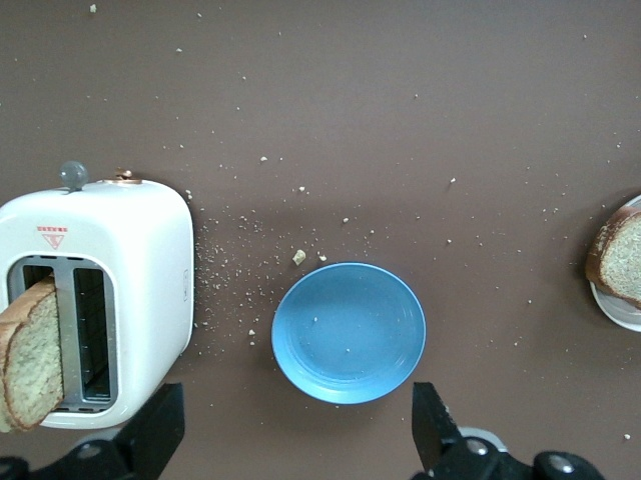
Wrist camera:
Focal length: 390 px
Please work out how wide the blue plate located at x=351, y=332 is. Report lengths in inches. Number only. 7.7
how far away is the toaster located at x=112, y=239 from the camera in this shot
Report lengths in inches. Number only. 12.6
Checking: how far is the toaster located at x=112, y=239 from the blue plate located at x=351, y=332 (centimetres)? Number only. 31.2
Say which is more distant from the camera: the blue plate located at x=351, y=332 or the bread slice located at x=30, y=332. blue plate
